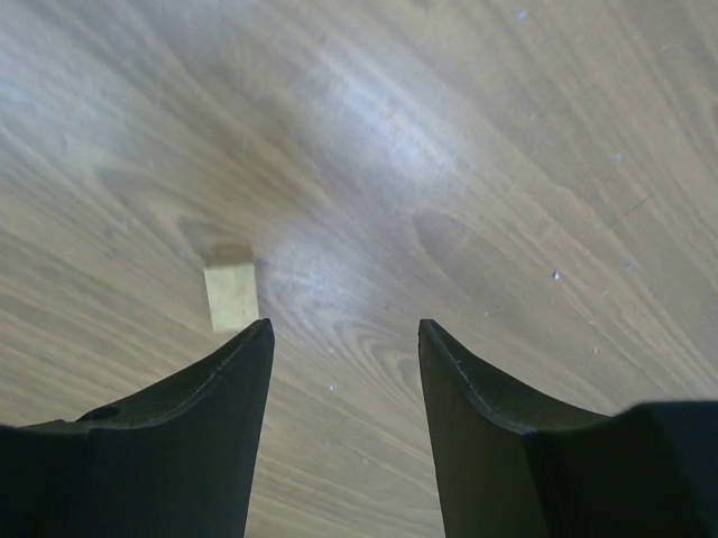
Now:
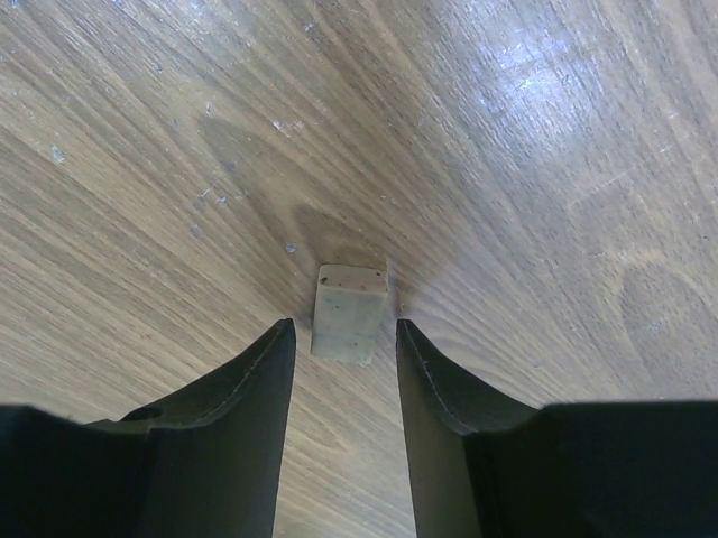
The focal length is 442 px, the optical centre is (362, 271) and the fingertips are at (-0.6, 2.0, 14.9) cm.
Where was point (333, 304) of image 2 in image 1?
[218, 283]
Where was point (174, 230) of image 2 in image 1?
[92, 257]
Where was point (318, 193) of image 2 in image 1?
[190, 207]
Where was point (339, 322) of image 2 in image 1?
[226, 297]
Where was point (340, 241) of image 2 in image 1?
[215, 239]
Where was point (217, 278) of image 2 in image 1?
[130, 289]
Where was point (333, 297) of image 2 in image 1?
[217, 278]
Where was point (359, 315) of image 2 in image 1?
[238, 286]
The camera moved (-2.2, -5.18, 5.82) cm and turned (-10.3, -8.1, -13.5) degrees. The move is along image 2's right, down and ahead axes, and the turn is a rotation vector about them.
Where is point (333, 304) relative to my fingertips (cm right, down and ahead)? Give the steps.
Match in image 1: (218, 283)
Lens distortion: small
With the camera's turn undone = (218, 283) rotated by (10.3, 8.1, 13.5) degrees = (293, 178)
Parallax in y = 178 - 304 = -126 px
Pixels from centre = 178 - 271 = -93 px
Depth = (focal length * move down - pixels from centre * move ahead) / parallax = (442 * (-5.18) - (-93) * 5.82) / (-126) = (-2289.56 - (-541.26)) / (-126) = -1748.3 / (-126) = 13.9 cm
Right of the camera = (x - centre x) * depth / focal length = (333 - 362) * 13.9 / 442 = -0.9 cm
Down from the camera = (y - centre y) * depth / focal length = (304 - 271) * 13.9 / 442 = 1.0 cm
From the fingertips = (right, down, depth) - fingertips = (-0.9, 1.0, 13.9) - (-0.6, 2.0, 14.9) = (-0.3, -1.0, -1.0) cm
Between the fingers? maybe
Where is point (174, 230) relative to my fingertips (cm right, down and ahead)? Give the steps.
Match in image 1: (92, 257)
Lens distortion: small
With the camera's turn undone = (92, 257) rotated by (10.3, 8.1, 13.5) degrees = (183, 127)
Parallax in y = 127 - 230 = -103 px
Pixels from centre = 127 - 271 = -144 px
Depth = (focal length * move down - pixels from centre * move ahead) / parallax = (442 * (-5.18) - (-144) * 5.82) / (-103) = (-2289.56 - (-838.08)) / (-103) = -1451.48 / (-103) = 14.1 cm
Right of the camera = (x - centre x) * depth / focal length = (174 - 362) * 14.1 / 442 = -6.0 cm
Down from the camera = (y - centre y) * depth / focal length = (230 - 271) * 14.1 / 442 = -1.3 cm
From the fingertips = (right, down, depth) - fingertips = (-6.0, -1.3, 14.1) - (-0.6, 2.0, 14.9) = (-5.4, -3.3, -0.8) cm
Between the fingers? no
